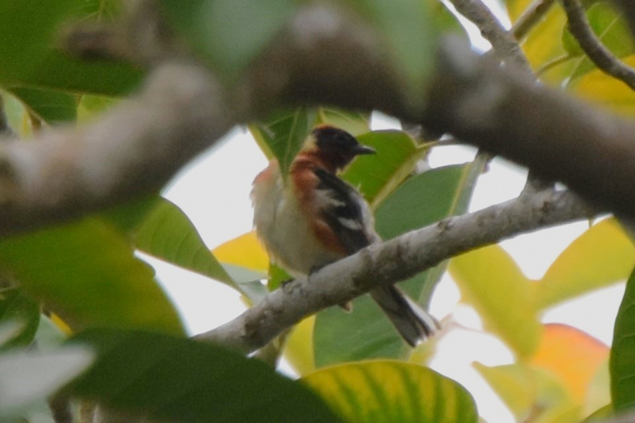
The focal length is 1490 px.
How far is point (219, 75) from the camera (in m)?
0.425
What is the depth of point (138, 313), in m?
0.516
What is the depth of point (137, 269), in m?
0.519
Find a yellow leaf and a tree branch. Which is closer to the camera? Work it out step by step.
Yellow leaf: pixel (499, 295), depth: about 76.7 cm
Tree branch: pixel (393, 264), depth: about 67.6 cm
Comparison: 67.6 < 76.7
Closer: tree branch
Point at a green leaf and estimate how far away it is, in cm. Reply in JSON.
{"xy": [391, 224], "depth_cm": 76.5}
